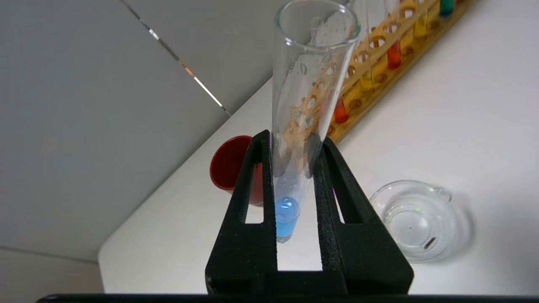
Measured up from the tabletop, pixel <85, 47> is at 256 mm.
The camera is 365 mm above the tabletop.
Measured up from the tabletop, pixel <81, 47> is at 259 mm.
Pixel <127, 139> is 119 mm above the tabletop.
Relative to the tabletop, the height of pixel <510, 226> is 0 mm.
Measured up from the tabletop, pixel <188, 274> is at 0 mm.
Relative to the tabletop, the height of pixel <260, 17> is 107 mm.
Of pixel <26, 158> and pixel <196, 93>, pixel <196, 93> is lower.
